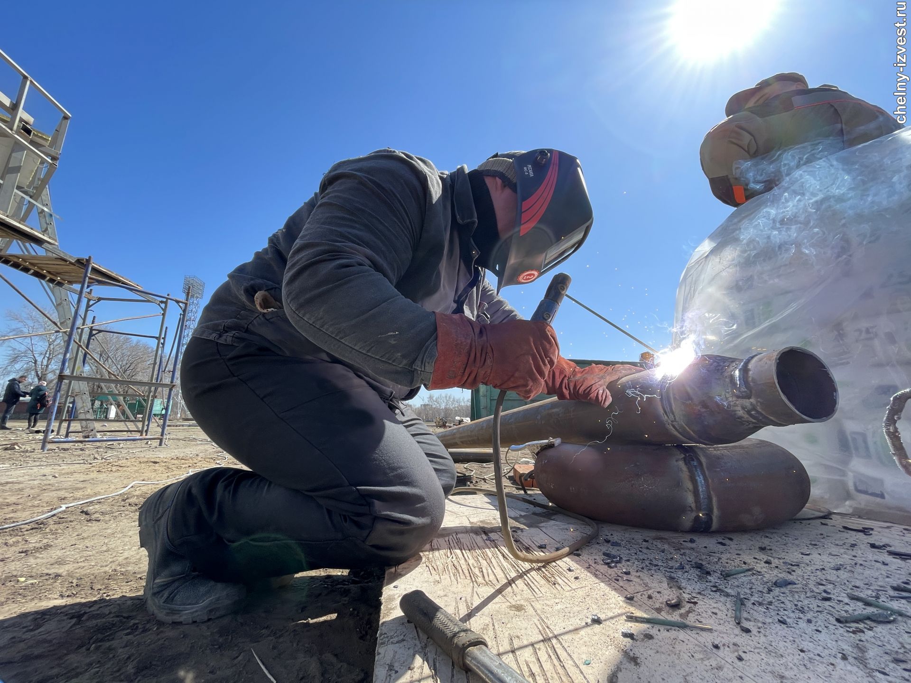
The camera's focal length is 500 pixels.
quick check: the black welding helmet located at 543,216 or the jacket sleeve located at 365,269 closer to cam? jacket sleeve
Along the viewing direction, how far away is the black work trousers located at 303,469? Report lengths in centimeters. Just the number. 96
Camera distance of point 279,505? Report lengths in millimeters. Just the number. 961
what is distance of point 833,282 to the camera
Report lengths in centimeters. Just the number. 140
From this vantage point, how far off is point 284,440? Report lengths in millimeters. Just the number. 979
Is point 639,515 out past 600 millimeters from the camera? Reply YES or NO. YES.
